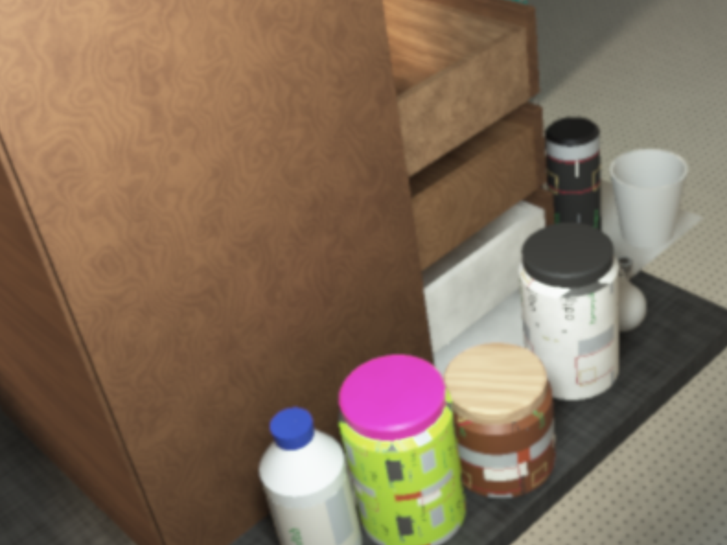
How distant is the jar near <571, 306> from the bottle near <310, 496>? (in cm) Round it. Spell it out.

twenty-six centimetres

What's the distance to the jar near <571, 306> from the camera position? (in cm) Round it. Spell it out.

eighty-five centimetres

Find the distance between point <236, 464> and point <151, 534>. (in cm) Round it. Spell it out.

eight centimetres

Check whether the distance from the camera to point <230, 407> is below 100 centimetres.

yes

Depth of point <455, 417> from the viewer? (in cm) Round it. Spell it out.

eighty-one centimetres

